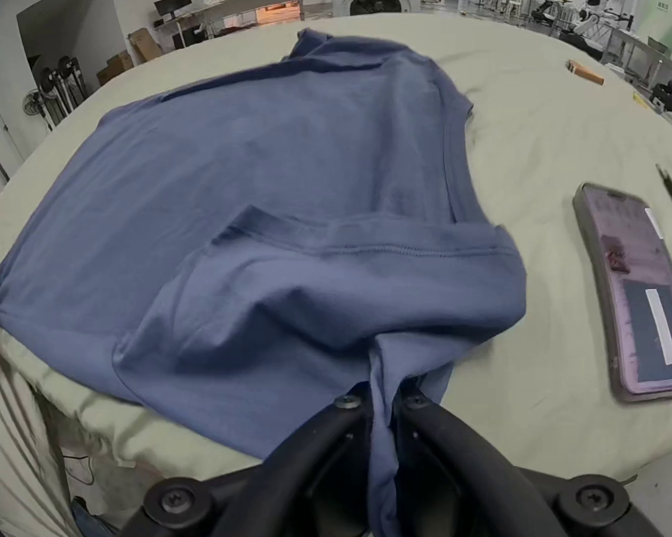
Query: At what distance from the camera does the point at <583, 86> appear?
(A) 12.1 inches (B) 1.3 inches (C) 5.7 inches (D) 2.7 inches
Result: (A) 12.1 inches
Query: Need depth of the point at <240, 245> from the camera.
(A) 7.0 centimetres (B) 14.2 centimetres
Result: (B) 14.2 centimetres
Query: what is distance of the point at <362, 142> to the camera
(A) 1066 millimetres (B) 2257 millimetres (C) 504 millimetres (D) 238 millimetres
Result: (D) 238 millimetres
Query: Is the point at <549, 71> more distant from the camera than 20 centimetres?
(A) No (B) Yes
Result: (B) Yes
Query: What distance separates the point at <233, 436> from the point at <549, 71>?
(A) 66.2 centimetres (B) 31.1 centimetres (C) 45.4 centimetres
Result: (A) 66.2 centimetres
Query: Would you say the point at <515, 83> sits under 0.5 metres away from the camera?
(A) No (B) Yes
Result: (B) Yes
